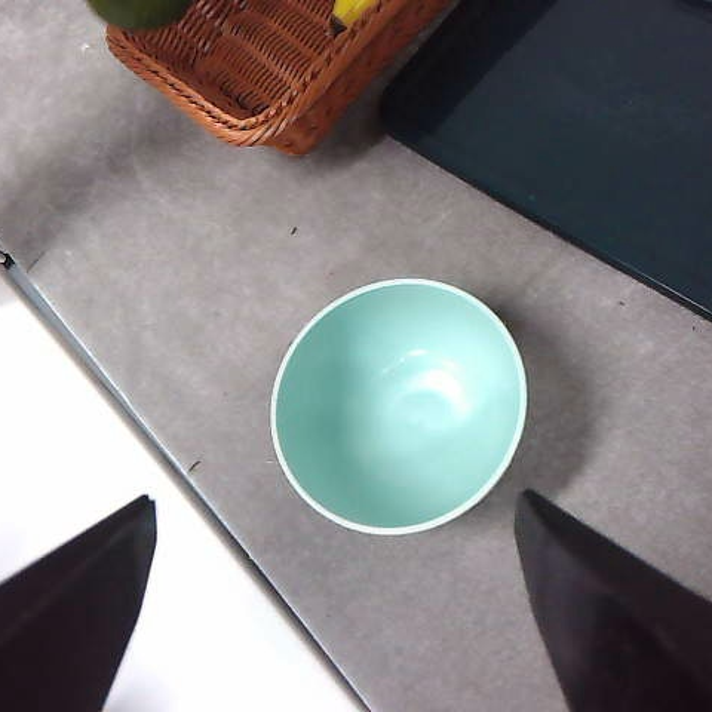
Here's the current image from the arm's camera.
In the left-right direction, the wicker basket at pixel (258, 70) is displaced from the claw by 5.4 cm left.
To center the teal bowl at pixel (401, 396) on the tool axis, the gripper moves 3.5 cm right and 8.0 cm down.
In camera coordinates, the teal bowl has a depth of 36.0 cm.
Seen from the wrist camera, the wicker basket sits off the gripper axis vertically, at 8.8 cm up.
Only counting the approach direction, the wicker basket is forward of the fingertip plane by 41.5 cm.
